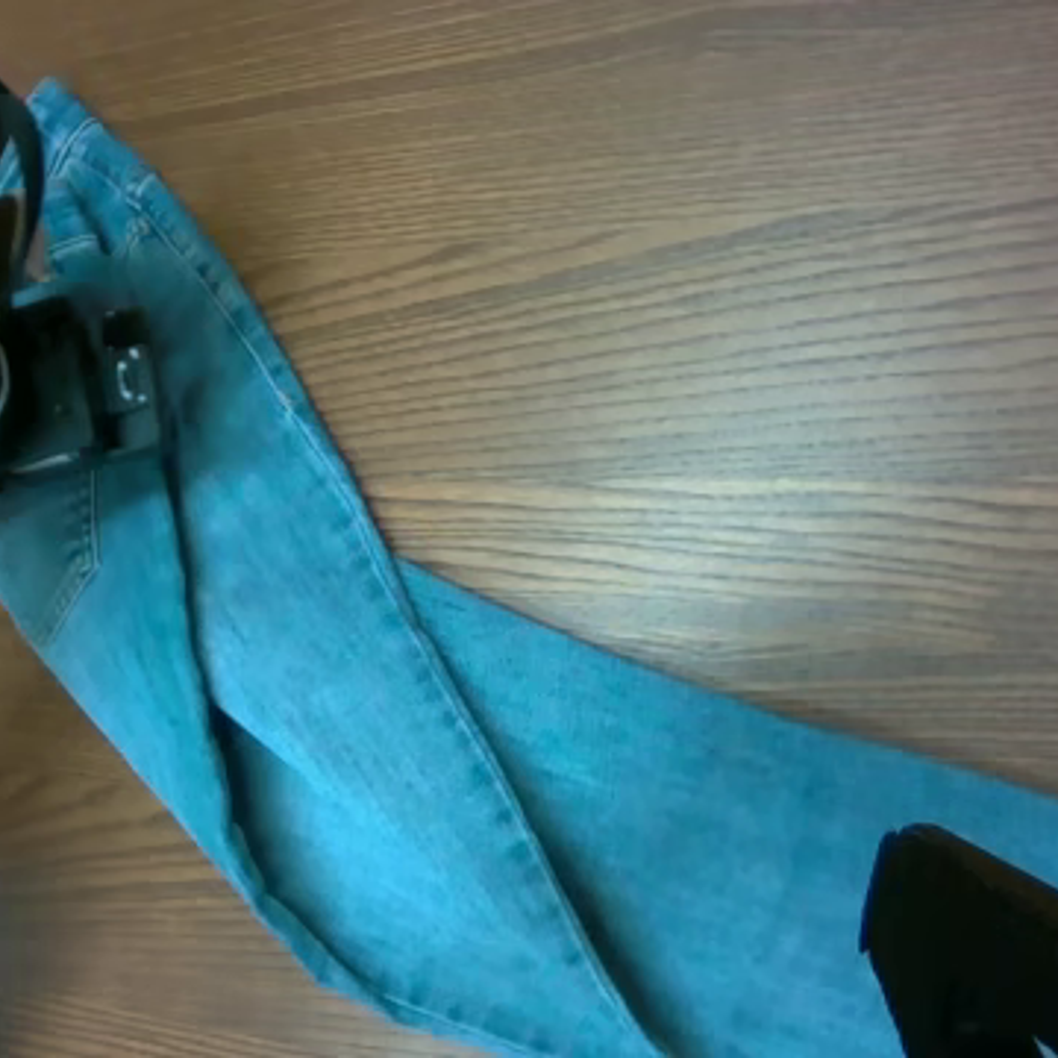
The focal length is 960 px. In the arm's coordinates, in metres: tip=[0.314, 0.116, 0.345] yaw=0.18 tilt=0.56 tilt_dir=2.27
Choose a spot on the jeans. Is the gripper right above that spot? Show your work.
Jeans: at (545, 847)
Going straight down, the gripper lands at: (655, 641)
Error right in the image ≈ -0.050 m
Error up in the image ≈ -0.097 m
Image right, in the arm's axes = (cos(yaw), sin(yaw)) = (cos(0.18), sin(0.18)) = (0.984, 0.179)
Image up, in the arm's axes = (-sin(yaw), cos(yaw)) = (-0.179, 0.984)
Move = error right × image right + error up × image up = -0.050 × (0.984, 0.179) + (-0.097) × (-0.179, 0.984) = (-0.032, -0.104) m
New position = tip + move = (0.314, 0.116) + (-0.032, -0.104) = (0.282, 0.012) m
Length of the move = √((-0.032)² + (-0.104)²) = 0.109 m
Lined up (within 0.02 m)? 0.109 ≥ 0.02, so no
